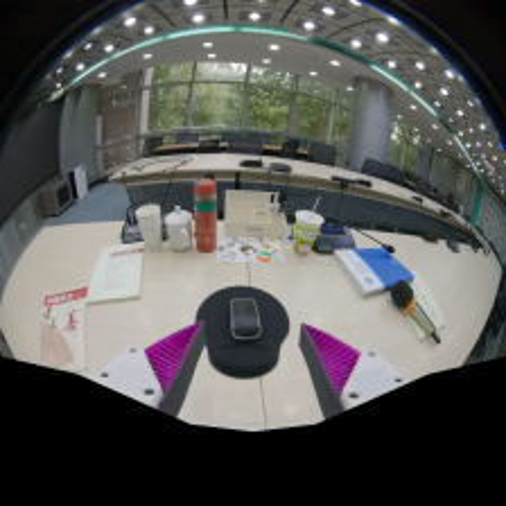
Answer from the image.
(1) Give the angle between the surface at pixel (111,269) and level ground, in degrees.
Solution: 1
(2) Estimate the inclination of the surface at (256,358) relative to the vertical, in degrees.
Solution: 86
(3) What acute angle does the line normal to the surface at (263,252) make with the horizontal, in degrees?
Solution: 90
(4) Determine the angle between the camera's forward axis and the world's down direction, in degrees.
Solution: 53
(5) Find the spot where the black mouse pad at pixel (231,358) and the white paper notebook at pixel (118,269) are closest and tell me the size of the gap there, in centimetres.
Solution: 16
